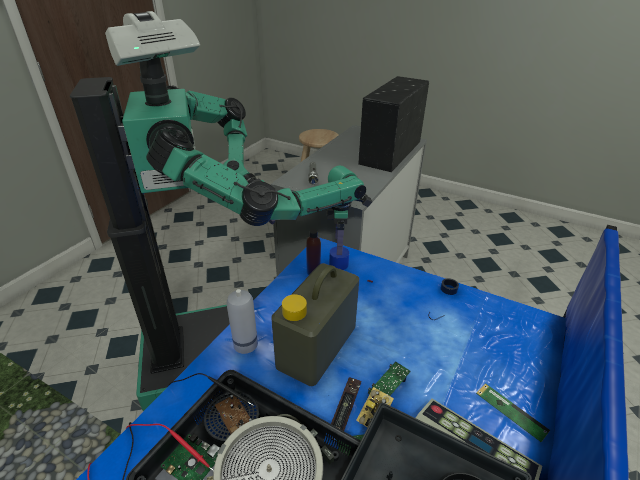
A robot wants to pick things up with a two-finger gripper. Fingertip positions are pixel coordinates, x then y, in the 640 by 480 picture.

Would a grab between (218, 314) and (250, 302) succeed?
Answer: No

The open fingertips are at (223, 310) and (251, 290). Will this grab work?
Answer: Yes

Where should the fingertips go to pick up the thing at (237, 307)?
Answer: [[224, 306], [255, 295]]

